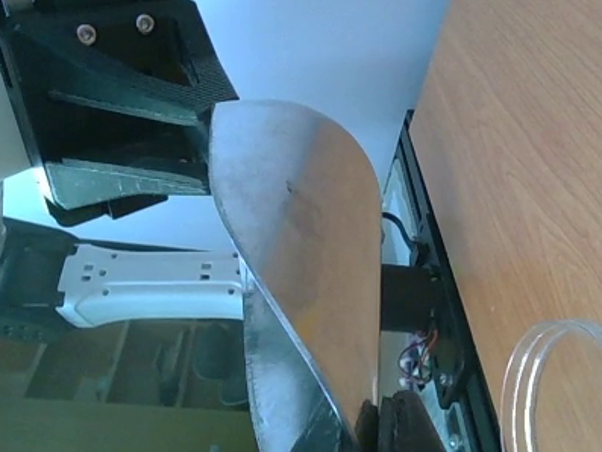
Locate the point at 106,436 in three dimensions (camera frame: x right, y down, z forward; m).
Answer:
(-0.950, 1.036, 3.063)

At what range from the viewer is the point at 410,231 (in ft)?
2.26

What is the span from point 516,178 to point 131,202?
11.30 inches

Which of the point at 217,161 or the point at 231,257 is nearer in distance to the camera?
the point at 217,161

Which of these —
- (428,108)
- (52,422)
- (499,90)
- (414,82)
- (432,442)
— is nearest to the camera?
(432,442)

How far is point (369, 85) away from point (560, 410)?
51.6 cm

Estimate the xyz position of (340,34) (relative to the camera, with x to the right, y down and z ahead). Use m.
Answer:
(0.048, -0.233, 0.714)

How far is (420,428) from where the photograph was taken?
0.08 m

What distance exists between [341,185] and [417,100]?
62.7 centimetres

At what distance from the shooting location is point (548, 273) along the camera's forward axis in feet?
1.18

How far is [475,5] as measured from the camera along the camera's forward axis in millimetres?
547

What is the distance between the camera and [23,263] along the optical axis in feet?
1.76

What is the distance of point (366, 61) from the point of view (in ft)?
2.41

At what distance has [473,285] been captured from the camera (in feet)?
1.57

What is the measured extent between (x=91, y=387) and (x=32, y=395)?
27.7 centimetres

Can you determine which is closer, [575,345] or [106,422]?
[575,345]

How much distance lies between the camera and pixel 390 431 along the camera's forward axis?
0.260 feet

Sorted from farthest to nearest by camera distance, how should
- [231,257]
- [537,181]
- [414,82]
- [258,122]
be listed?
[414,82] > [231,257] > [537,181] > [258,122]

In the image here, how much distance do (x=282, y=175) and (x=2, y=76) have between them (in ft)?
0.48

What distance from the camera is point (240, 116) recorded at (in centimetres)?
13.7

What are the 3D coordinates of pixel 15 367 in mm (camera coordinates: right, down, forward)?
(-1449, 724, 3216)

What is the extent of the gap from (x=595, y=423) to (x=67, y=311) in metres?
0.42
